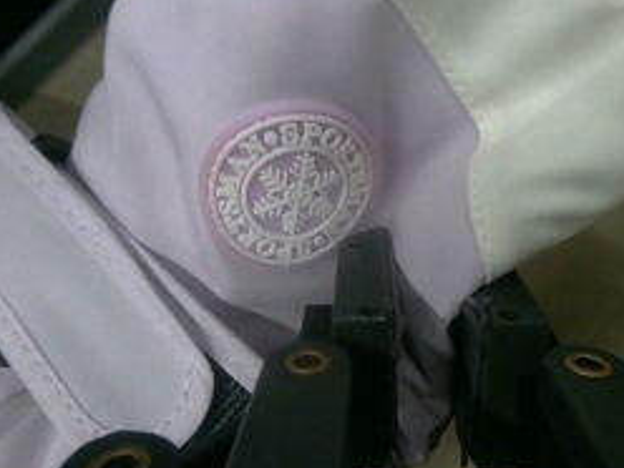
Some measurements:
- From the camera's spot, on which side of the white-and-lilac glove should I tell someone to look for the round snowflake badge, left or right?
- left
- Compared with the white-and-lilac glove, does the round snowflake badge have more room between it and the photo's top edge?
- yes
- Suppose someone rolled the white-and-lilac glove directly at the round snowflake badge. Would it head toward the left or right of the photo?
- left
